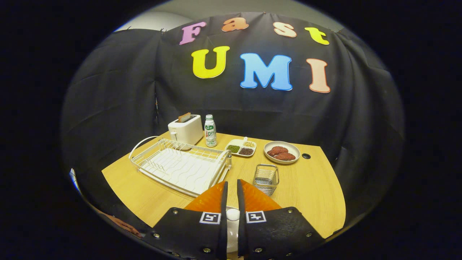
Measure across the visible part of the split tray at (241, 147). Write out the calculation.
Actual size ≈ 16.0 cm
Opposite edges: (227, 143), (255, 149)
Size in the image = sqrt((255 - 227)^2 + (149 - 143)^2) = 29 px
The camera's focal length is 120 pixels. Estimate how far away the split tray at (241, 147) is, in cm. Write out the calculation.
Depth = focal length * actual size / size in the image = 120 * 16.0 / 29 = 66.2 cm
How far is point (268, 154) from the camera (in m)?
0.57
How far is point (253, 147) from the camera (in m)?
0.64
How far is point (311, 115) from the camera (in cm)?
68.1
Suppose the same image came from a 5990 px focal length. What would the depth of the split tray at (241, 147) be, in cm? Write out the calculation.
Depth = focal length * actual size / size in the image = 5990 * 16.0 / 29 = 3304.8 cm
